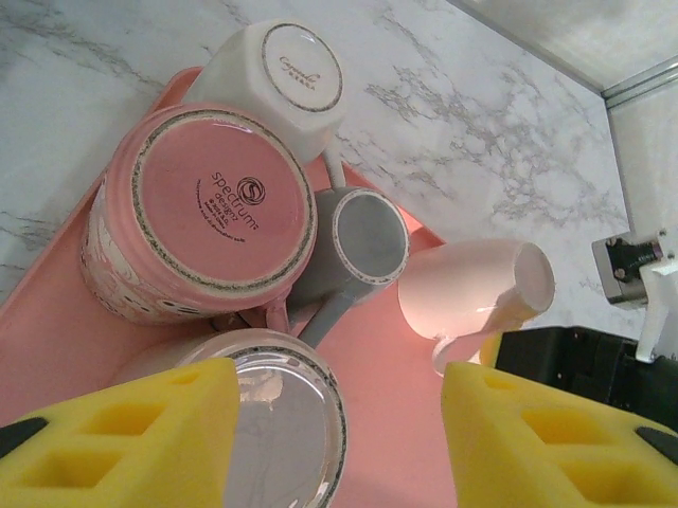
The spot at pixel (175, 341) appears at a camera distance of 23.9 cm.
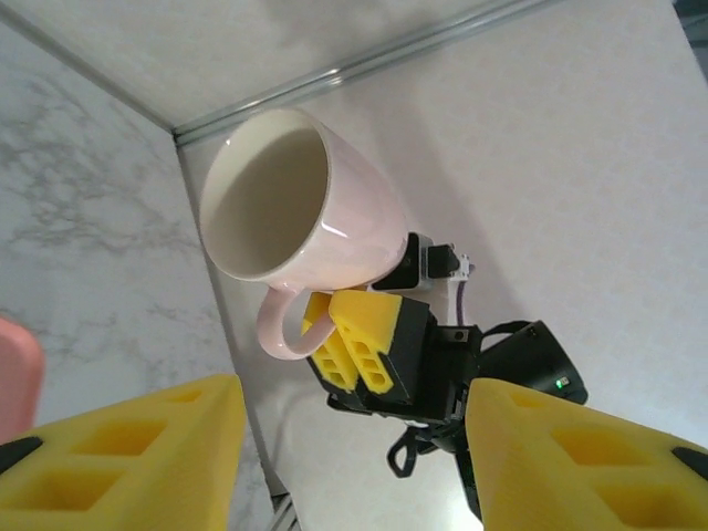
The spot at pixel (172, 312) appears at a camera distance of 62.1 cm.
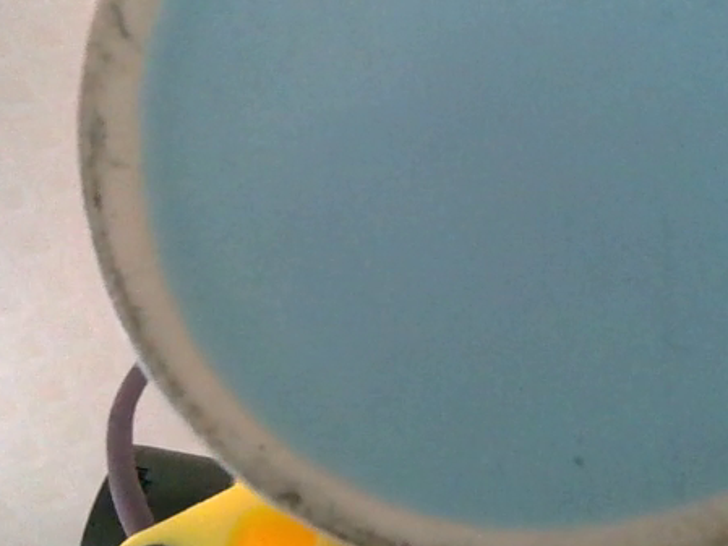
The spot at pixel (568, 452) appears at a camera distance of 5.0 cm.
